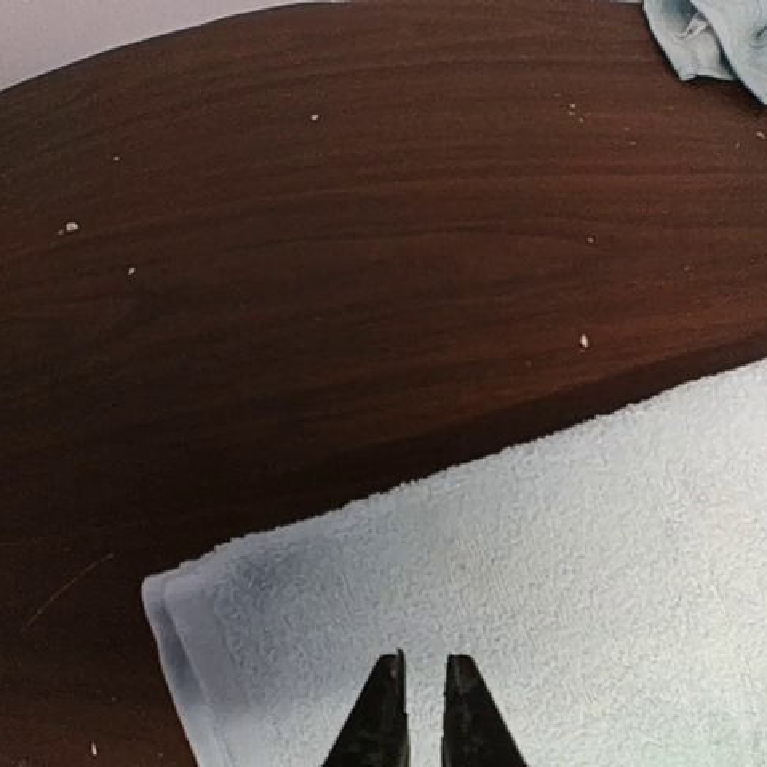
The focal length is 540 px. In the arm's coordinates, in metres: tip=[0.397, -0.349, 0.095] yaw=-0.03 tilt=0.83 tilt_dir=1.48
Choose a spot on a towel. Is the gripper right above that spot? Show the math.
Towel: pixel (673, 579)
Spot straight below the gripper: (410, 654)
Offset right in the image ≈ 0.091 m
Offset up in the image ≈ 0.022 m
Image right, in the arm's axes = (cos(yaw), sin(yaw)) = (cos(-0.03), sin(-0.03)) = (1.000, -0.030)
Image up, in the arm's axes = (-sin(yaw), cos(yaw)) = (0.030, 1.000)
Move = offset right × image right + offset up × image up = 0.091 × (1.000, -0.030) + 0.022 × (0.030, 1.000) = (0.092, 0.019) m
Goal = tip + move = (0.397, -0.349) + (0.092, 0.019) = (0.489, -0.330) m
Length of the move = √(0.092² + 0.019²) = 0.094 m
Lined up (within 0.02 m)? 0.094 ≥ 0.02, so no
